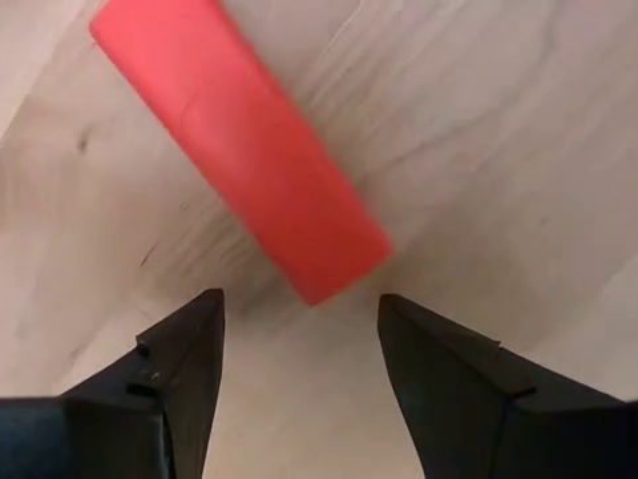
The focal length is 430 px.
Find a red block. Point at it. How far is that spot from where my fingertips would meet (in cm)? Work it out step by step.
Where the fingertips would meet: at (308, 319), depth ~ 11.0 cm
Red block: at (243, 140), depth ~ 8.9 cm
Ahead = object depth - fingertip depth = 8.9 - 11.0 = -2.1 cm
Right of the fingertips ~ -1.5 cm
Down from the fingertips ~ -4.1 cm
Distance = sqrt(ahead**2 + right**2 + down**2) = sqrt((-2.1)**2 + (-1.5)**2 + (-4.1)**2) = 4.8 cm
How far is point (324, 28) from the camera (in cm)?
9.6
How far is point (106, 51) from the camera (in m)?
0.087
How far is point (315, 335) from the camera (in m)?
0.116
